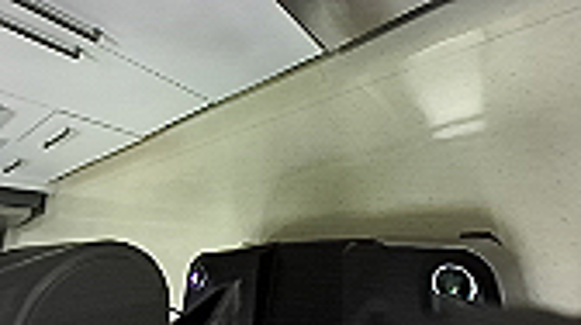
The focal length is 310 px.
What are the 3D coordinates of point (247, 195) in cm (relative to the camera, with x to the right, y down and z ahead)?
(-14.7, 11.5, 108.5)

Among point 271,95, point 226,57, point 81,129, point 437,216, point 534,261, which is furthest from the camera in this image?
point 81,129

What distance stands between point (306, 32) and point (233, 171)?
559mm

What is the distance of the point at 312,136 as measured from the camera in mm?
987

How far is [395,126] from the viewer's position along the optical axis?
0.848 m

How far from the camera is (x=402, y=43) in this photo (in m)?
0.886

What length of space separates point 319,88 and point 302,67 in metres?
0.126

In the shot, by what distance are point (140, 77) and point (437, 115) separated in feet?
2.930

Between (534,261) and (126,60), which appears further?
(126,60)

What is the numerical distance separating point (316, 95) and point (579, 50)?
25.24 inches

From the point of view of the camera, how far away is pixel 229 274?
69.1 cm

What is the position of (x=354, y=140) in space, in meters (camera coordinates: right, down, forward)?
(0.187, -0.064, 0.905)

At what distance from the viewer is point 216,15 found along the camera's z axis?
0.774 metres

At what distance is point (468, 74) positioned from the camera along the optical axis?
2.559ft

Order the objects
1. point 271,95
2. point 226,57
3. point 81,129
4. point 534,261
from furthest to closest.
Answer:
point 81,129, point 271,95, point 226,57, point 534,261

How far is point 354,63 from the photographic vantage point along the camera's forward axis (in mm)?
964

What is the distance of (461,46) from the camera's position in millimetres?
801

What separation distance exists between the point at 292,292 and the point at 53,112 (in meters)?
1.162

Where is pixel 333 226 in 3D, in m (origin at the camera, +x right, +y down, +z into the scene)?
(0.123, 0.180, 0.875)

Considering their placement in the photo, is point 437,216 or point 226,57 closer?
point 437,216

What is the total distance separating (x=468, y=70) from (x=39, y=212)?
2688 millimetres

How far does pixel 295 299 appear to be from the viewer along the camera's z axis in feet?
2.032

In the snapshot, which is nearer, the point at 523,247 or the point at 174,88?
the point at 523,247
